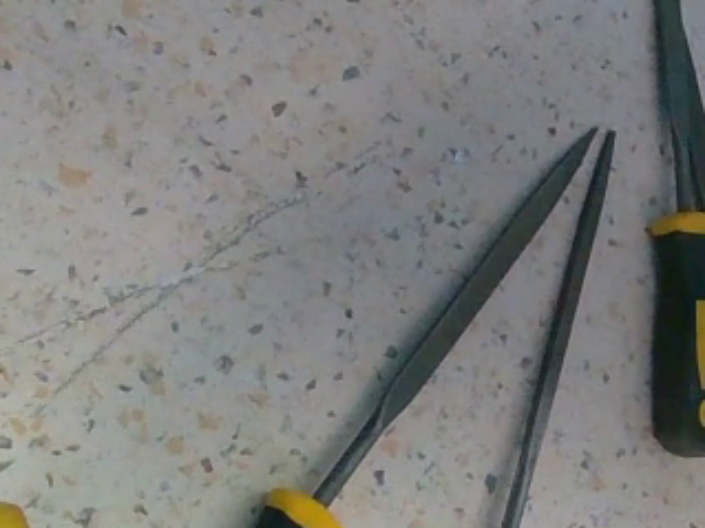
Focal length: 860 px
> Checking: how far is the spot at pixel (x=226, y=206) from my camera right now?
Its depth is about 176 mm.
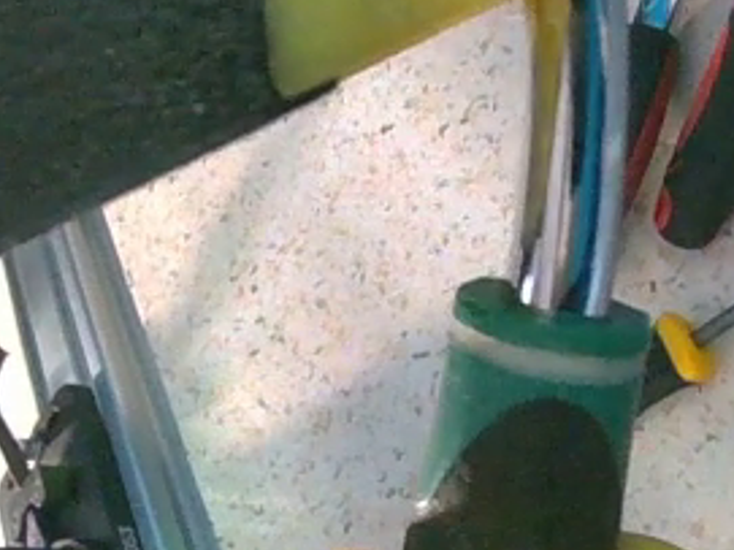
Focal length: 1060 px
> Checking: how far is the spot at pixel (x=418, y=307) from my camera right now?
Its depth is about 308 mm.
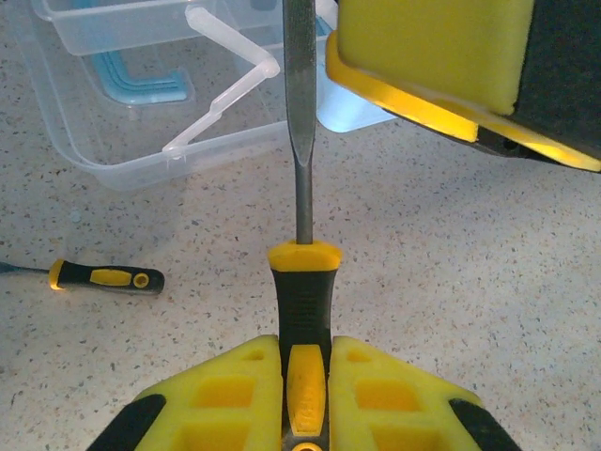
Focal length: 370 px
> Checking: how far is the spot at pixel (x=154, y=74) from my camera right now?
Its depth is about 271 mm.
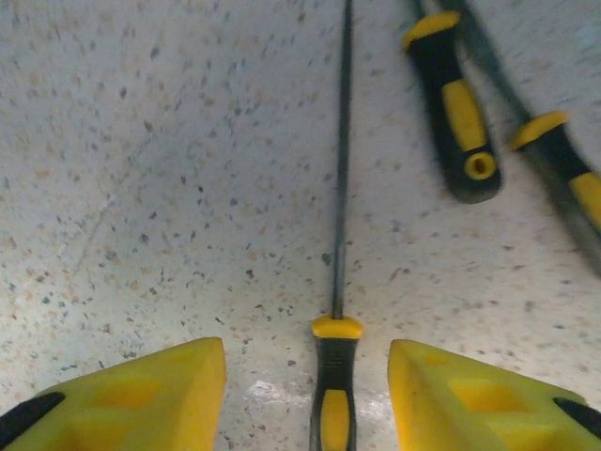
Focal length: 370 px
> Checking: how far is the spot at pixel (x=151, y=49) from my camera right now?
Its depth is about 131 mm.
